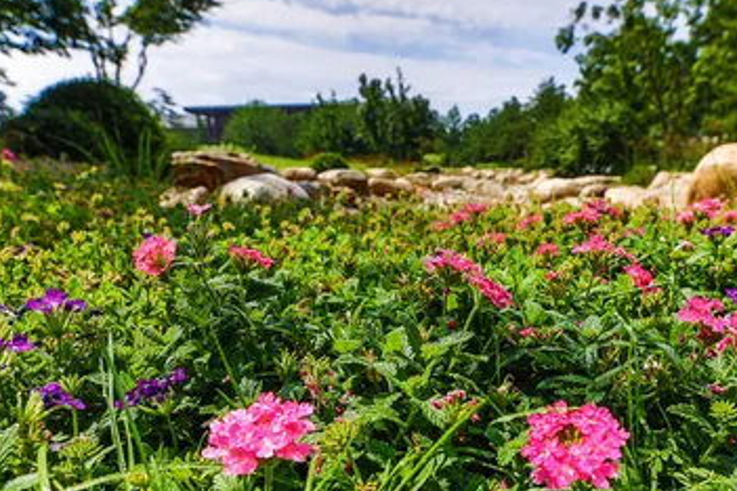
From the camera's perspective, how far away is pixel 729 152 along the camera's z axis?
644 cm

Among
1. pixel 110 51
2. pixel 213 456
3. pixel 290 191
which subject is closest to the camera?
pixel 213 456

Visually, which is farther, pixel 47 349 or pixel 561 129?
pixel 561 129

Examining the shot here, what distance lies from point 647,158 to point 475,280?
45.6 feet

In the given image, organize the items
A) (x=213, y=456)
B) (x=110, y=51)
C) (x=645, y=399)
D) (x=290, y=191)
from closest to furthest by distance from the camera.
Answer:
(x=213, y=456) < (x=645, y=399) < (x=290, y=191) < (x=110, y=51)

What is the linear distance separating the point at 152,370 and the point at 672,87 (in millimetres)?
15589

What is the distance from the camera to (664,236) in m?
2.73

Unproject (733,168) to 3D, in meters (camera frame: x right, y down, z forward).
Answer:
(4.37, -0.90, 6.20)

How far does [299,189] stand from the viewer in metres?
6.26

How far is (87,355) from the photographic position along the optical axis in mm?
1425

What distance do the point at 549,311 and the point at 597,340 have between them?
0.18 m

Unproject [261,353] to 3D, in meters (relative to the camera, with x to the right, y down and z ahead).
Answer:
(-0.29, 0.30, 1.50)

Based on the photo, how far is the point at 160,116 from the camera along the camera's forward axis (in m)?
10.9

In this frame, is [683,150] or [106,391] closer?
[106,391]

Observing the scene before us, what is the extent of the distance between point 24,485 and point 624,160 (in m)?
14.9

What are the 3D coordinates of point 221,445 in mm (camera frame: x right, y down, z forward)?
(-255, 356, 945)

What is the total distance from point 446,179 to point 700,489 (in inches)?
593

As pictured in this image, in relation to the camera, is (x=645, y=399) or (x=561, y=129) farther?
(x=561, y=129)

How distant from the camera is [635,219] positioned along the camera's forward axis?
10.4ft

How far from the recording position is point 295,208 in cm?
425

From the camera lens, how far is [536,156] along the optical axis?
61.6ft

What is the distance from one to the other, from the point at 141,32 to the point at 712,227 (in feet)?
84.9

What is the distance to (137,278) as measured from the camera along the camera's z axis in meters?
2.10
